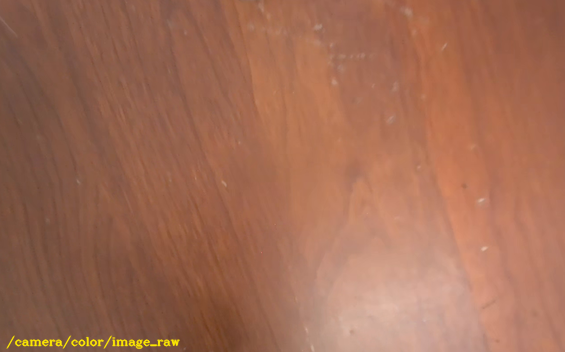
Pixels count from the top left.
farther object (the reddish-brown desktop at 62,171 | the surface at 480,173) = The surface at 480,173
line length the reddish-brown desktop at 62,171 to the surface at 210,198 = 6.0 cm
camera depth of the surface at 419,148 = 13.2 cm
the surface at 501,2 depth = 14.0 cm
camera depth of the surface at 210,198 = 11.9 cm
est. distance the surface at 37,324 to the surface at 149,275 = 5.0 cm
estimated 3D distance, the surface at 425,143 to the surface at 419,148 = 0.3 cm
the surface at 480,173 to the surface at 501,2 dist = 6.5 cm
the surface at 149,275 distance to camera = 11.3 cm
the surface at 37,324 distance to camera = 10.6 cm
